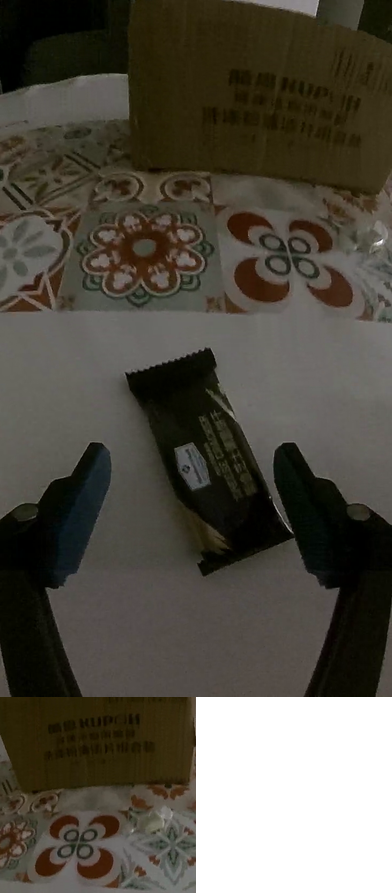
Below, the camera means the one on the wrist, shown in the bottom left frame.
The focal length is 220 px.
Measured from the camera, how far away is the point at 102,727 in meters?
0.24

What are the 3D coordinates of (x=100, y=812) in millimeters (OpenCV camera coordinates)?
(3, 20, 246)

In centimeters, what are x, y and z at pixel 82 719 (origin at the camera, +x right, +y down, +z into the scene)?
(-1.8, -8.4, 23.5)

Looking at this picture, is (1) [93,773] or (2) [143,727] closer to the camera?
(2) [143,727]

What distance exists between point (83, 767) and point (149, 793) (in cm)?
8.5

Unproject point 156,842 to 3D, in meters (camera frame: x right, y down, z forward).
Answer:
(0.054, 0.043, 0.197)

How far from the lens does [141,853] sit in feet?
0.62

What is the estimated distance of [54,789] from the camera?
0.30 meters

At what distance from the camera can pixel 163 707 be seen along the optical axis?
0.698ft

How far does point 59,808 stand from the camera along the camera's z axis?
0.876 feet

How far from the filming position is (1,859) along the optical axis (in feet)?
0.71

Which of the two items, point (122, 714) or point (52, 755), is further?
point (52, 755)

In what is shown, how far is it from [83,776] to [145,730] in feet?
0.32

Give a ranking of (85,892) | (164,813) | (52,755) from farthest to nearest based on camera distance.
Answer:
1. (52,755)
2. (164,813)
3. (85,892)

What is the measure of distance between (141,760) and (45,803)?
0.424 feet

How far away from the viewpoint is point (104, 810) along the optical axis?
0.25 metres

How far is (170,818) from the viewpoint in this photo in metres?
0.21

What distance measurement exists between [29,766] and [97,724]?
10.5cm

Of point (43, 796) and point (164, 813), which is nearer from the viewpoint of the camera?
point (164, 813)

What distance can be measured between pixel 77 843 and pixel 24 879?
62mm

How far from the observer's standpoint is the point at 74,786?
0.967ft

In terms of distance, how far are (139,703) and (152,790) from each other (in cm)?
10.7

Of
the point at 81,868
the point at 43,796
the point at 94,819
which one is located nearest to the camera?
the point at 81,868
